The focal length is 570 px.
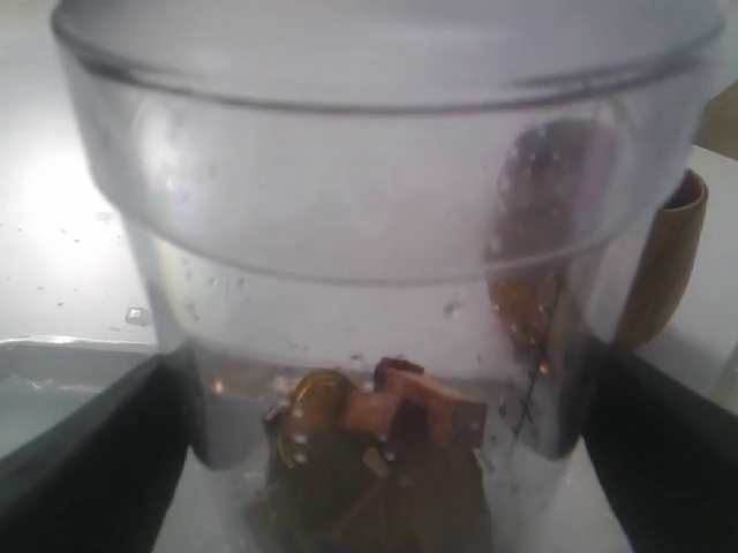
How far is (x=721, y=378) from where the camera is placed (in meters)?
0.244

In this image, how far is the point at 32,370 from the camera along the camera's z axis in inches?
8.65

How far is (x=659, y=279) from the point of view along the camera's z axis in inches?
8.90

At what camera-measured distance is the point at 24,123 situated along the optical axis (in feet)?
1.426

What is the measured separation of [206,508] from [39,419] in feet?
0.242

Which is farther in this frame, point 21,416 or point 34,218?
point 34,218

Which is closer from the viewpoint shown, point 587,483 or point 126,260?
point 587,483

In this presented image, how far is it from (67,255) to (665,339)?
29.3 centimetres

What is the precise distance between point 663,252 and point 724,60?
1.159 feet

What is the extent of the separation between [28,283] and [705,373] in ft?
1.005

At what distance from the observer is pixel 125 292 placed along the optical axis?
0.877 ft

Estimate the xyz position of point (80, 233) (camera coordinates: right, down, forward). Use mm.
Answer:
(-155, -9, 309)

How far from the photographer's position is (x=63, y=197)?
0.341 metres

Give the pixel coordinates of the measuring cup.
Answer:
(369, 229)

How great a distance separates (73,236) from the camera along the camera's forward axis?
1.003 ft

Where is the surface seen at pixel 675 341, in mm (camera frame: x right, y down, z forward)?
(141, 42, 263)

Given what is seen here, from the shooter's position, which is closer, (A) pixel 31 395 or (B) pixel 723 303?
(A) pixel 31 395

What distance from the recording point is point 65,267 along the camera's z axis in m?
0.282
